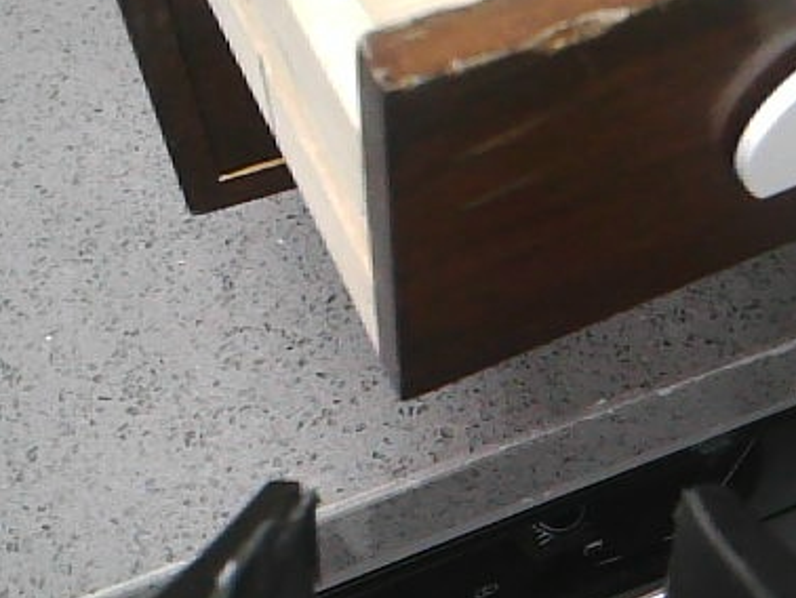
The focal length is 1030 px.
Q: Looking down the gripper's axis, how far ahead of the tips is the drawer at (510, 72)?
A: Around 2.9 centimetres forward.
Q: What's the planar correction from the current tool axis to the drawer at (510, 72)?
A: Move the gripper 0.2 centimetres right and 4.9 centimetres up.
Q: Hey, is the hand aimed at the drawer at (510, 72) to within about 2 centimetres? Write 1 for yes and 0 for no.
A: 0
